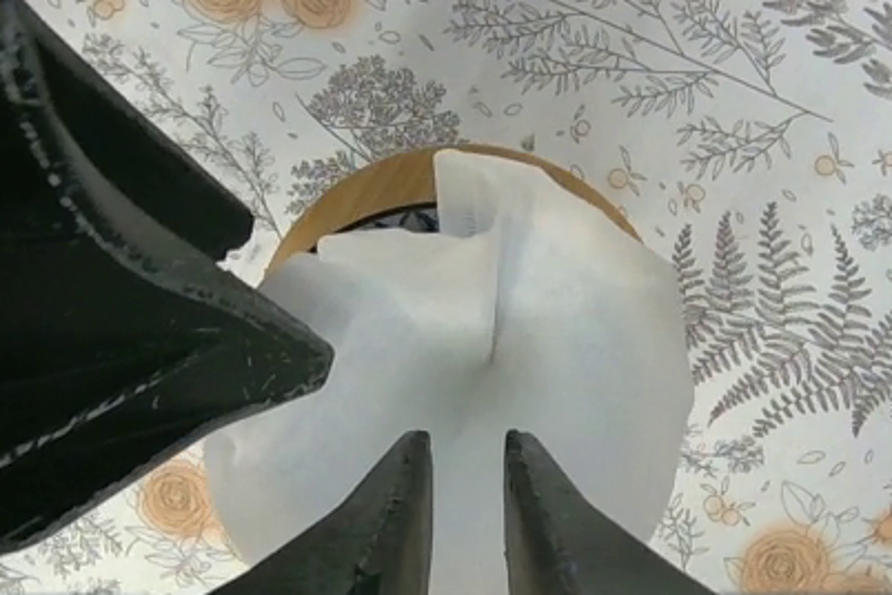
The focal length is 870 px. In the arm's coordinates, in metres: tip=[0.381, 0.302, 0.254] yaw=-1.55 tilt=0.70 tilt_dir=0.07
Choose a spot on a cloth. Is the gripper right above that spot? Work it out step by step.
Cloth: at (850, 43)
Where the gripper would land: (469, 411)
Offset right in the image: about 0.150 m
Offset up in the image: about 0.104 m
Image right, in the arm's axes = (cos(yaw), sin(yaw)) = (cos(-1.55), sin(-1.55)) = (0.021, -1.000)
Image up, in the arm's axes = (-sin(yaw), cos(yaw)) = (1.000, 0.021)
Move = offset right * image right + offset up * image up = 0.150 * (0.021, -1.000) + 0.104 * (1.000, 0.021) = (0.107, -0.148) m
Target = tip + move = (0.381, 0.302) + (0.107, -0.148) = (0.488, 0.154) m
Length of the move = sqrt(0.107^2 + (-0.148)^2) = 0.183 m
Lined up (within 0.02 m)? 0.183 >= 0.02, so no
